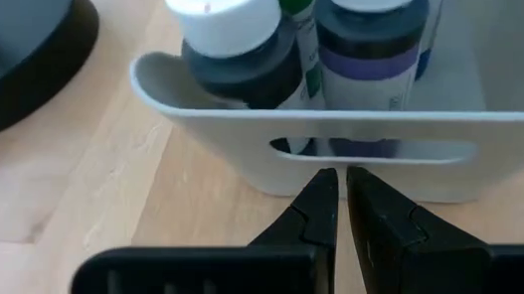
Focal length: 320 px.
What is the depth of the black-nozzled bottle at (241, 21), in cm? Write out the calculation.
Real size ≈ 2.6 cm
Opposite edges: (184, 39), (279, 10)
Apparent size = √((279 - 184)² + (39 - 10)²) = 99 px
Distance = focal length × real size / apparent size = 320 × 2.6 / 99 = 8.4 cm
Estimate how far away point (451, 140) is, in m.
0.08
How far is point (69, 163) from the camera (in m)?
0.17
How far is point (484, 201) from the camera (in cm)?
13.8
